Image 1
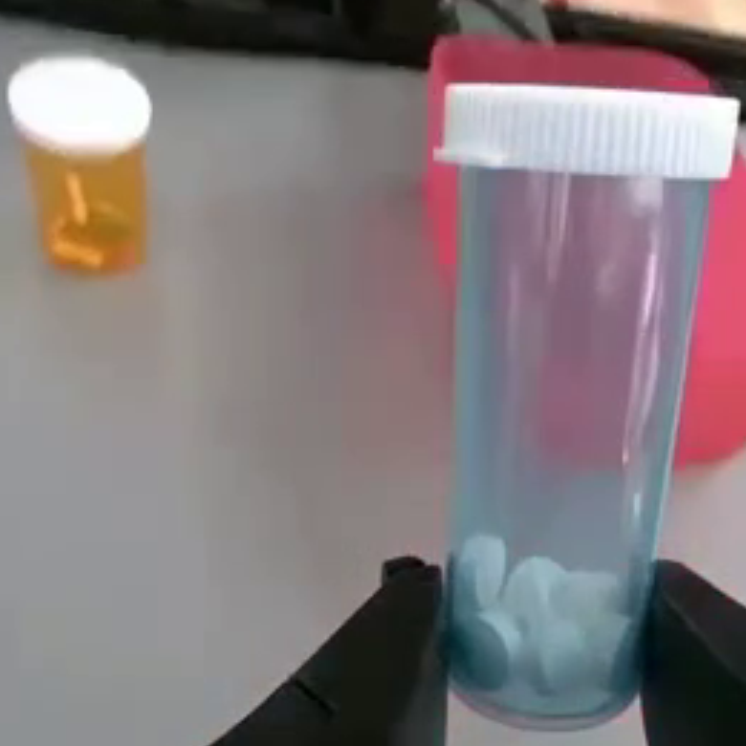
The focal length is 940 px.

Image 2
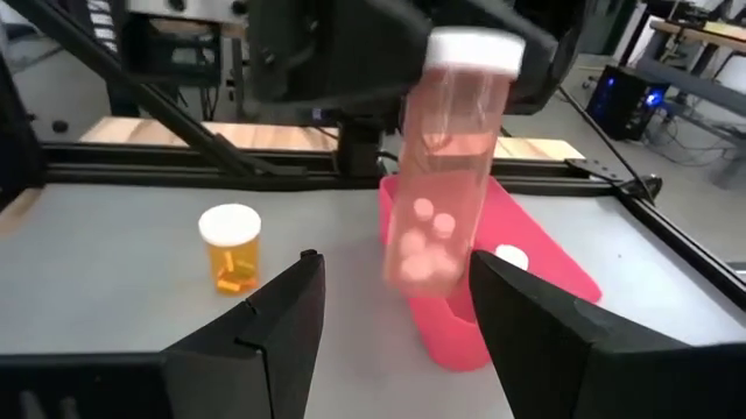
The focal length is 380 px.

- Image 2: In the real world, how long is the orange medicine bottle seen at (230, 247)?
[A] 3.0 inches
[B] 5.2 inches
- A
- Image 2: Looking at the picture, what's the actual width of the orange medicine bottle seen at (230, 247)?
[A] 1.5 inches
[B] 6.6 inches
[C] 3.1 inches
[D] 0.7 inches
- A
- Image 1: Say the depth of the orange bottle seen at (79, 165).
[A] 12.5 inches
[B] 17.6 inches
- A
